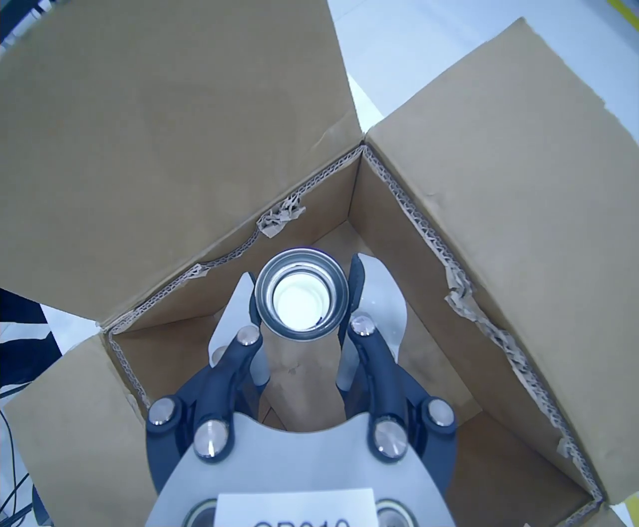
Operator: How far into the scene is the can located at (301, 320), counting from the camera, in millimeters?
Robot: 97 millimeters
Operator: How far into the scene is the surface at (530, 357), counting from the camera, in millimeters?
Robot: 137 millimeters
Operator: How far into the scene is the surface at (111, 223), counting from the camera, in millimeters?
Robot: 124 millimeters
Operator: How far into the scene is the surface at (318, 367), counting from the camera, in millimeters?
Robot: 296 millimeters
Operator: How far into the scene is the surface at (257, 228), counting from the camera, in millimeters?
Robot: 179 millimeters
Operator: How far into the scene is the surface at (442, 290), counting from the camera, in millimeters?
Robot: 178 millimeters
